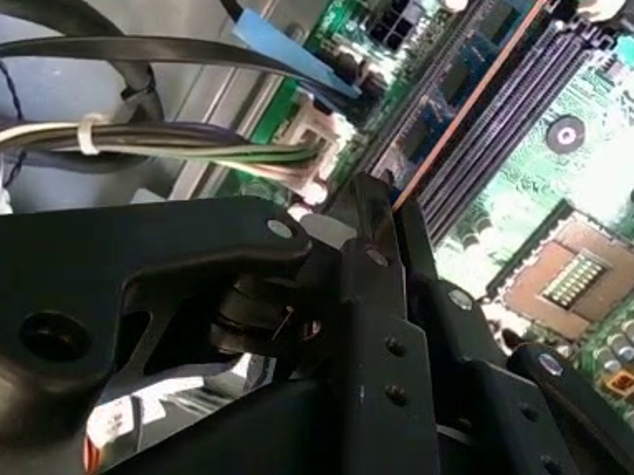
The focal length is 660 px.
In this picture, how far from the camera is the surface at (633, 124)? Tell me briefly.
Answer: The camera is 191 mm from the surface at (633, 124).
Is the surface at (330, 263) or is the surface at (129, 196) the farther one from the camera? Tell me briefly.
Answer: the surface at (129, 196)
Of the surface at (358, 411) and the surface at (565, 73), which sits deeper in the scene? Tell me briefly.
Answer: It's the surface at (565, 73).
